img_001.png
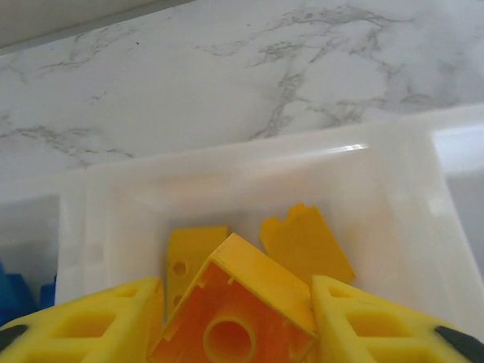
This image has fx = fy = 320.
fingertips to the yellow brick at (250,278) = 5 millimetres right, 10 millimetres up, 4 millimetres back
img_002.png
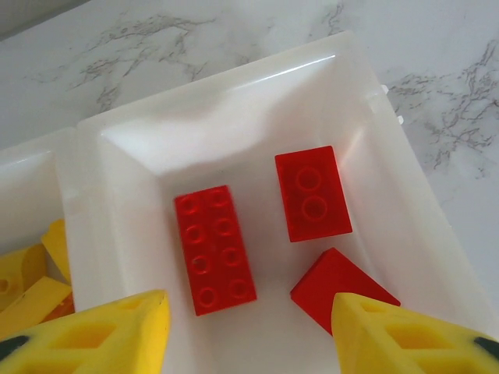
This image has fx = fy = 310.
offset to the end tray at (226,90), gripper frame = 10 millimetres left, 57 millimetres up, 57 millimetres forward
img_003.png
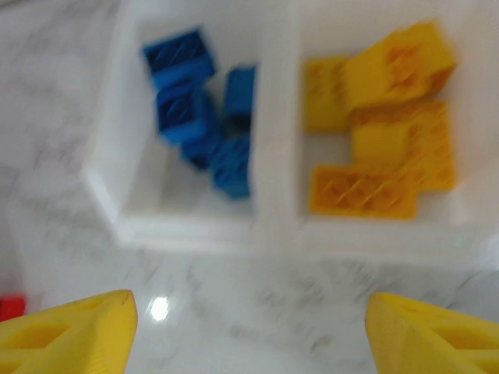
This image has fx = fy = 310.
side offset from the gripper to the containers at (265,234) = 8 millimetres right
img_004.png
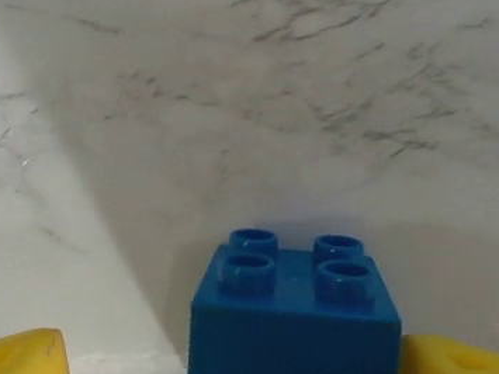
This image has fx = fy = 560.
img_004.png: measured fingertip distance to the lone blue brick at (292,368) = 14 millimetres
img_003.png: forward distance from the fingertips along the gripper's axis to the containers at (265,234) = 87 millimetres
